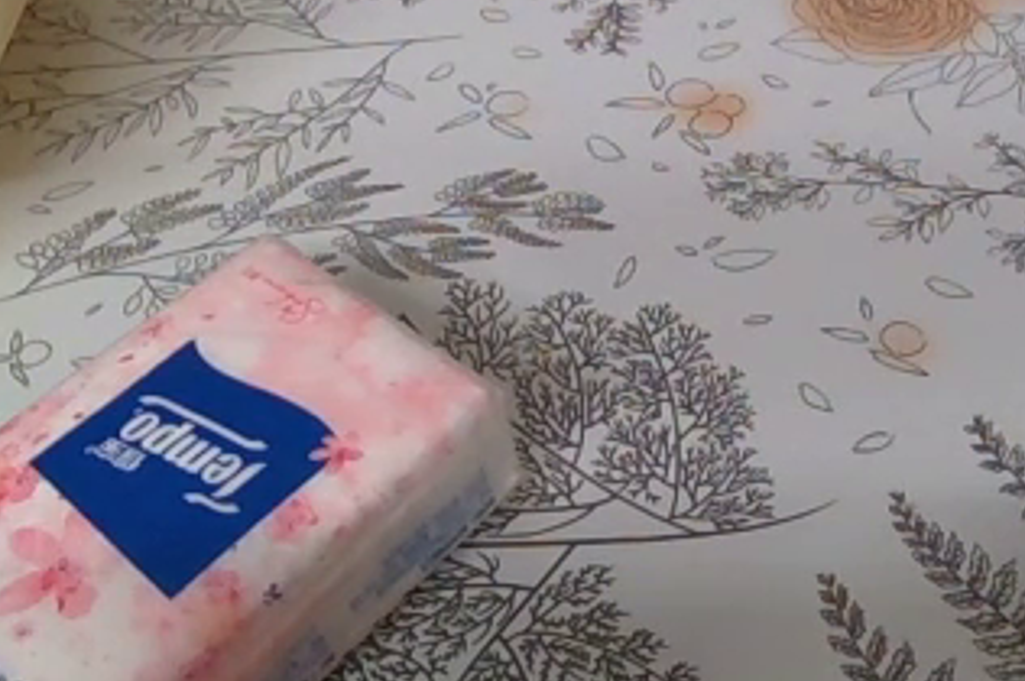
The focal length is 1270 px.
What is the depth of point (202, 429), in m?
0.172
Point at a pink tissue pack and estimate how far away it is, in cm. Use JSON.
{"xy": [176, 536], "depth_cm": 16.1}
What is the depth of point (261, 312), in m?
0.186
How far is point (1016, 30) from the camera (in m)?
0.269
